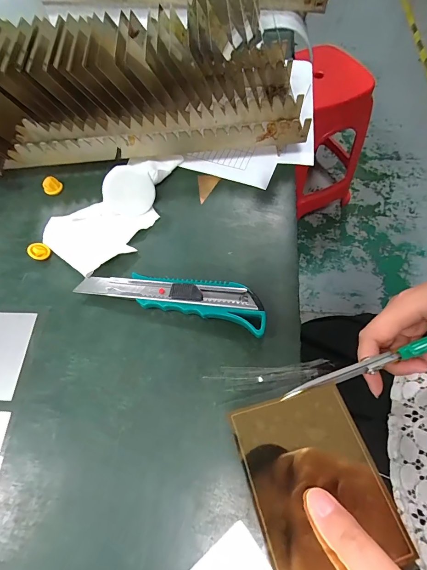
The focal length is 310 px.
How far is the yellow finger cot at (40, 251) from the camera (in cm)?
32.7
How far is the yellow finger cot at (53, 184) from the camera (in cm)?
37.0
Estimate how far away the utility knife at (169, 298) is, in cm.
29.7
